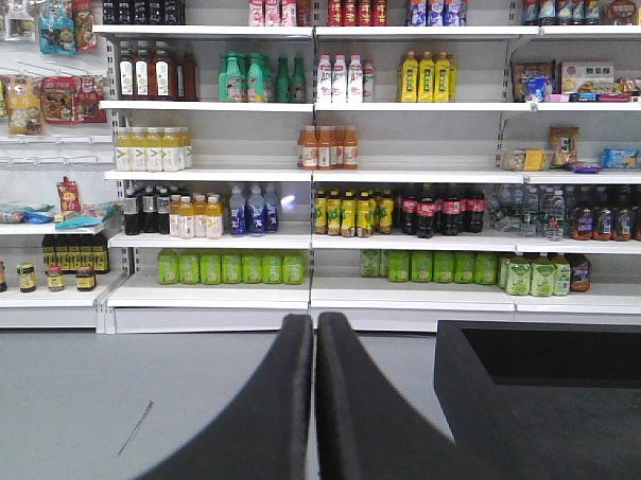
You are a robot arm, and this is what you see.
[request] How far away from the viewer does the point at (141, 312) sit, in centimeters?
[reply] 216.5
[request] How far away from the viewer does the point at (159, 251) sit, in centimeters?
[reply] 232.6
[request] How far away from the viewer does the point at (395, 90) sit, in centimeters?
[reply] 236.8
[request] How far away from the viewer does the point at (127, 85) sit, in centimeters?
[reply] 210.8
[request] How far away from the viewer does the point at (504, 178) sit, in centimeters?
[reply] 218.8
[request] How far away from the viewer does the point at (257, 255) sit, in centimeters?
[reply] 224.3
